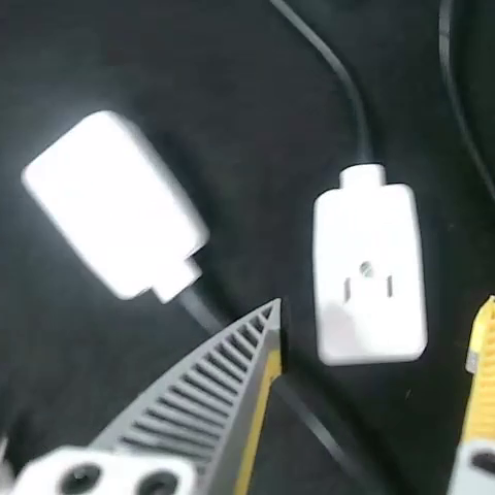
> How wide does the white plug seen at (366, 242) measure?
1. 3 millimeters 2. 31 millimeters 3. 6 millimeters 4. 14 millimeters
2. 31 millimeters
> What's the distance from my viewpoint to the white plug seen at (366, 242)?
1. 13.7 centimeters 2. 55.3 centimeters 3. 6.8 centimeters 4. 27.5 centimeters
1. 13.7 centimeters
